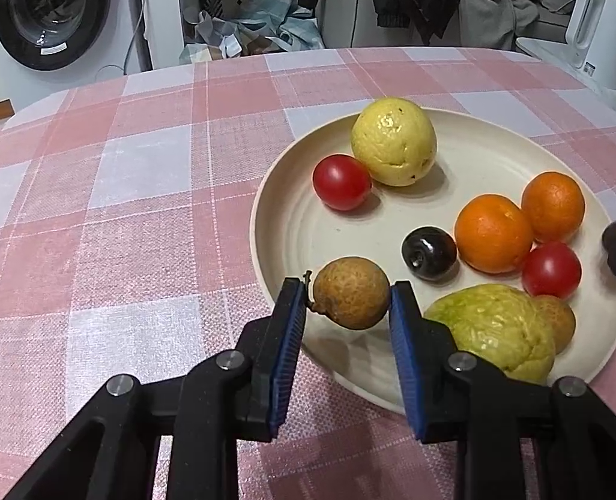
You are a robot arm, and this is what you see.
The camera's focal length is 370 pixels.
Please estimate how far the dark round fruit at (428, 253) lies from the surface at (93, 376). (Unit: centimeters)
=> Approx. 16.2 cm
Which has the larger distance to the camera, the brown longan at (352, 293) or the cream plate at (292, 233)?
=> The cream plate
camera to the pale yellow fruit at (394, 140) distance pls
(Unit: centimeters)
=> Approx. 17.7 cm
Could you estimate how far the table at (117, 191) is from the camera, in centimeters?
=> Approx. 21.4 cm
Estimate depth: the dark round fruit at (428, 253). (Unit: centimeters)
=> Approx. 15.6 cm
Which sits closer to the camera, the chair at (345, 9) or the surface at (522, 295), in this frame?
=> The surface at (522, 295)
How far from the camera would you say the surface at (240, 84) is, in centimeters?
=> Approx. 29.5 cm
